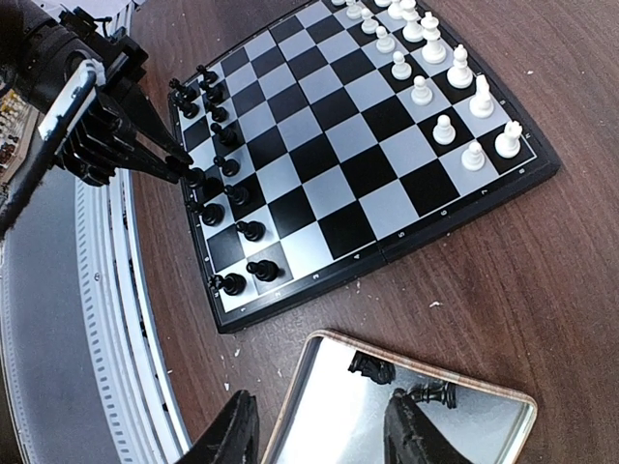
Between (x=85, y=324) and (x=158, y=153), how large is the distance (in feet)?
0.76

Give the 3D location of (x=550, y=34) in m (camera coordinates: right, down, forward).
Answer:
(0.216, -0.179, 0.209)

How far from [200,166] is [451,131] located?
0.705 feet

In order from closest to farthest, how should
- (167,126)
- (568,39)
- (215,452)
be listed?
1. (215,452)
2. (568,39)
3. (167,126)

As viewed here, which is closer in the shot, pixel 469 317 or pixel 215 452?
pixel 215 452

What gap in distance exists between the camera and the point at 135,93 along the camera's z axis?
176 mm

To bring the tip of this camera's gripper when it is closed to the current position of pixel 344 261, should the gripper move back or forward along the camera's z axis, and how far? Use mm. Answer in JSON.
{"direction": "forward", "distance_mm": 128}

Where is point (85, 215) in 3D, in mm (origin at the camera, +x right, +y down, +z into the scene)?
(-313, -20, 375)

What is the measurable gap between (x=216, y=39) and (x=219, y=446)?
16.91 inches

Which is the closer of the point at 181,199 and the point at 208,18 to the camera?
the point at 181,199

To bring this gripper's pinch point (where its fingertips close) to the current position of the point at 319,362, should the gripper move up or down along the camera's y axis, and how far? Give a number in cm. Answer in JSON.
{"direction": "down", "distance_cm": 4.1}

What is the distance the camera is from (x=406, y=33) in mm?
236

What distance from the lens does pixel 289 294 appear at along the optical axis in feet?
0.75

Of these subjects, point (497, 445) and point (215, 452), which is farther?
point (497, 445)

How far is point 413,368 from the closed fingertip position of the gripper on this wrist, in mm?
119

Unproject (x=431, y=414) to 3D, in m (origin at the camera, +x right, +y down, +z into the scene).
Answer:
(0.080, 0.125, 0.189)

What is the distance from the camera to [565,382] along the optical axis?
160 millimetres

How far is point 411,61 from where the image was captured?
0.767 feet

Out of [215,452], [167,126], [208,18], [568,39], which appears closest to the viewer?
[215,452]

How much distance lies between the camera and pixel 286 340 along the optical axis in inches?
9.42

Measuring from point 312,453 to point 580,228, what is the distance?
0.841ft

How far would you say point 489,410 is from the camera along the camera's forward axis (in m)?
0.18

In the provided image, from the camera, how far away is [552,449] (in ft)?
0.49

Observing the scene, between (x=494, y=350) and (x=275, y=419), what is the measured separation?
0.559ft

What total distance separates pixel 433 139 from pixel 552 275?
126mm

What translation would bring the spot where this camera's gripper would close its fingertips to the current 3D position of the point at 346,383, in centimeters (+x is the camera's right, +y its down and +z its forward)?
(2.1, 5.4, 12.3)

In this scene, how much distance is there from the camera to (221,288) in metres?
0.24
